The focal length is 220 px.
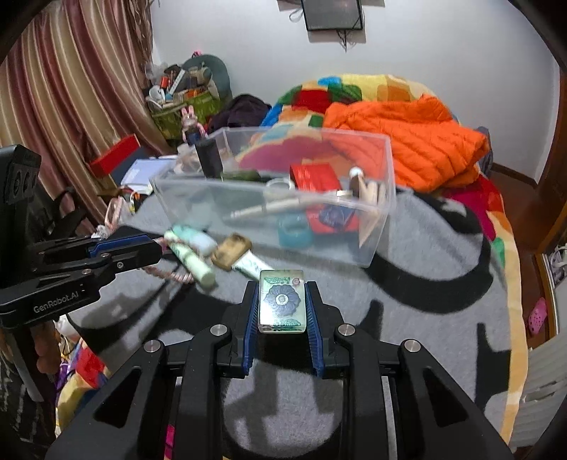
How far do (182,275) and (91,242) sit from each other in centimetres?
9.9

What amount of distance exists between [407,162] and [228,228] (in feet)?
1.321

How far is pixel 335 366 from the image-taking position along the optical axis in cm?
6.3

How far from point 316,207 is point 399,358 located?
0.400 feet

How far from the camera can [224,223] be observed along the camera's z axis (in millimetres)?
226

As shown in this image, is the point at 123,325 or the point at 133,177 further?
the point at 133,177

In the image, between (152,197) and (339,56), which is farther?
(339,56)

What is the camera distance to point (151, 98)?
143.5 cm

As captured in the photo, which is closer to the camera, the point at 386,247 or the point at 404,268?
the point at 404,268

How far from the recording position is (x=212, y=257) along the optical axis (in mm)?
207

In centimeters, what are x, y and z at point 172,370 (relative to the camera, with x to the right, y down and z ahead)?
(-3.9, 5.1, 6.3)

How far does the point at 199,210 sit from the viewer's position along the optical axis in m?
0.227

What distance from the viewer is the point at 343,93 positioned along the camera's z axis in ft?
2.292

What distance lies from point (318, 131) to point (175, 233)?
0.732 feet

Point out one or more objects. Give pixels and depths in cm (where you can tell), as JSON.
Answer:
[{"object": "orange jacket", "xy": [408, 141], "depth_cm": 40.7}, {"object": "cord", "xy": [167, 274]}, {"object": "blue flower", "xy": [282, 301], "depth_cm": 11.2}, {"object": "red box", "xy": [314, 174], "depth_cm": 26.1}]

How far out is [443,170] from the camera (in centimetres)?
35.4

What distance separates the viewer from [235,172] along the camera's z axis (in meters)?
0.245

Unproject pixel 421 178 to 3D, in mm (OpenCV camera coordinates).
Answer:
(297, -117, 375)
